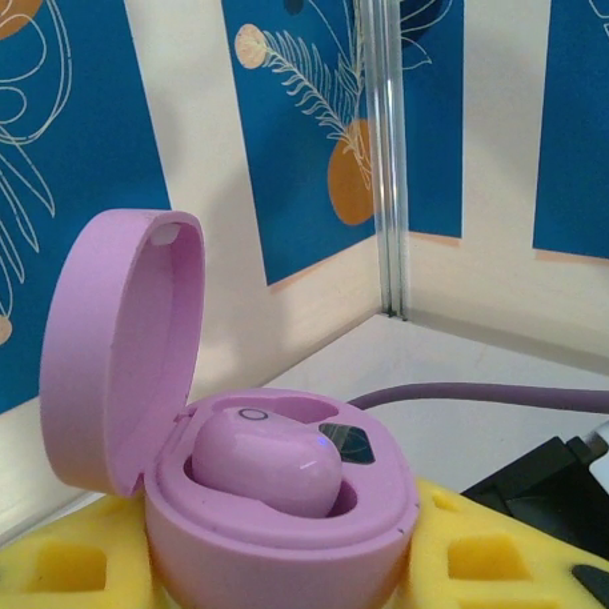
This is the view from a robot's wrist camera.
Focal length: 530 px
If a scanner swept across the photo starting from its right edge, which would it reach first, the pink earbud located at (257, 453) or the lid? The pink earbud.
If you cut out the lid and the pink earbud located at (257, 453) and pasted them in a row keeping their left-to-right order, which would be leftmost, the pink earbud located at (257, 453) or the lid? The lid.
